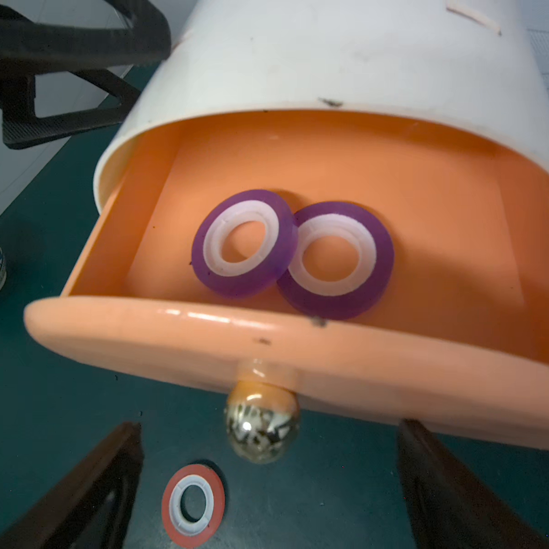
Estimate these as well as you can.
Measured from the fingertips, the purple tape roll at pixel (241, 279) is 2.3 inches away.
